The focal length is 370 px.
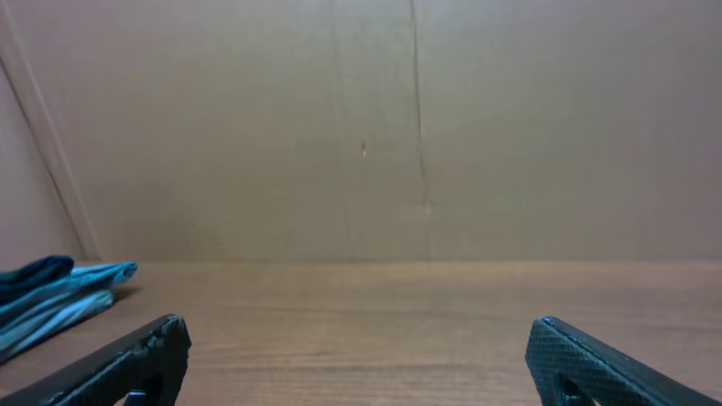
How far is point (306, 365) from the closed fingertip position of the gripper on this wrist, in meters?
0.382

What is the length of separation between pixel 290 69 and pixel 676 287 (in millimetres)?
655

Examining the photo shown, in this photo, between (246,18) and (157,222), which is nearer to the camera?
(246,18)

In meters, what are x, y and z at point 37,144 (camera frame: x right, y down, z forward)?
(-0.764, -0.135, 0.866)

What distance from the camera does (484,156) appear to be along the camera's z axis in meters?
0.589

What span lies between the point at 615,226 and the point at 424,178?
302mm

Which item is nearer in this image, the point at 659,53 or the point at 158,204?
the point at 659,53

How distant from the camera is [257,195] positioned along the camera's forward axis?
72.5 cm

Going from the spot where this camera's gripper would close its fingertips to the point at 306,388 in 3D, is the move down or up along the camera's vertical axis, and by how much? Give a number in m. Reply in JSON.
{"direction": "down", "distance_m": 0.171}

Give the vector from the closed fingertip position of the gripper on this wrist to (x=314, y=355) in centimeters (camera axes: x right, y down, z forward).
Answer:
(-5.4, 15.6, 35.7)

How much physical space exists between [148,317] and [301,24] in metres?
0.553

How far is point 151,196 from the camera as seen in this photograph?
0.803 meters

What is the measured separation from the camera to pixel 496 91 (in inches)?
21.99

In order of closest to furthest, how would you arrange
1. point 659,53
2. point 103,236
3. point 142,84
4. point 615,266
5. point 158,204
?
1. point 659,53
2. point 615,266
3. point 142,84
4. point 158,204
5. point 103,236

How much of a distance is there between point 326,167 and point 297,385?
1.228 ft

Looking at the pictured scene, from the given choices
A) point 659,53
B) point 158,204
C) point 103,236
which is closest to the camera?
point 659,53

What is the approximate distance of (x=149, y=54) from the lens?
2.297 ft

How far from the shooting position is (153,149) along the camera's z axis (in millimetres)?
763

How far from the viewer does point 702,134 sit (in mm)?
500

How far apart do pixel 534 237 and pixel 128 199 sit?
84.6cm

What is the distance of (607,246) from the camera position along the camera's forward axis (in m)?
0.572

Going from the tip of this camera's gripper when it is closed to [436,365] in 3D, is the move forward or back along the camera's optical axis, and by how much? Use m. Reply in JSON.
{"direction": "forward", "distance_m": 0.309}

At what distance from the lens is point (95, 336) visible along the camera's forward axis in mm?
571

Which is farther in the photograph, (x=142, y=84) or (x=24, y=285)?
(x=142, y=84)

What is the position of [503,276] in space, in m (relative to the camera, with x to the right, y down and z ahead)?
(0.228, 0.118, 0.570)

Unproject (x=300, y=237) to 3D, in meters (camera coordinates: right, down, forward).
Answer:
(-0.113, 0.071, 0.724)

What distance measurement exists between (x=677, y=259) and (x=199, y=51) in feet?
2.821
